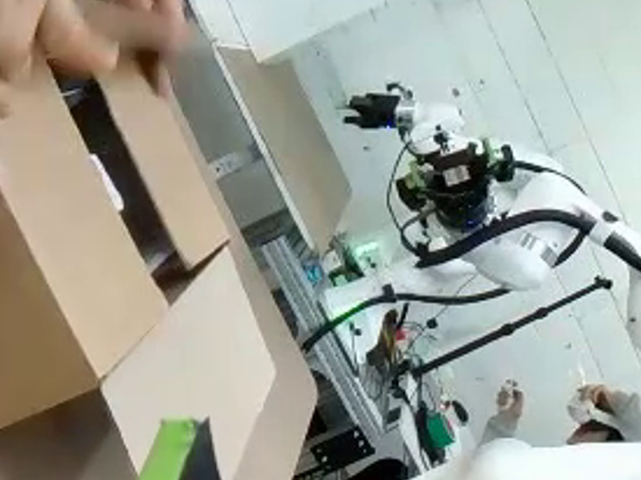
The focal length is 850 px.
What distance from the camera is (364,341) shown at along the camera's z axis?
2.104 m

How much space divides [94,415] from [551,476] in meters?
0.622

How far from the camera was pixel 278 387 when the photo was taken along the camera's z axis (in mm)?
1038

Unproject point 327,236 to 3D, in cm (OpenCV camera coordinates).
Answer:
(1.7, -0.8, 219.6)

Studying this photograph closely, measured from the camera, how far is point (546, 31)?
9.965 ft

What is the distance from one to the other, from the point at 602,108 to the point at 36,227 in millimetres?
2953

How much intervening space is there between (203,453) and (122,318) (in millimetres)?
385

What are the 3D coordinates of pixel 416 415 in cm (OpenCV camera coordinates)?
(25.3, 47.8, 224.7)

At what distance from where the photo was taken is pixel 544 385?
316.4cm

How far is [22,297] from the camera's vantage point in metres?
0.439

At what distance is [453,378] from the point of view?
3.099 metres

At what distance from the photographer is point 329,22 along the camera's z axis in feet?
7.257

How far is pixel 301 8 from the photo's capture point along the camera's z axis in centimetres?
220.7

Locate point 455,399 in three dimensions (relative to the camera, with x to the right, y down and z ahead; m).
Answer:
(0.498, 0.602, 3.103)

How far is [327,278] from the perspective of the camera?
212.1 centimetres

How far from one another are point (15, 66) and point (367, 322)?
176.3 cm
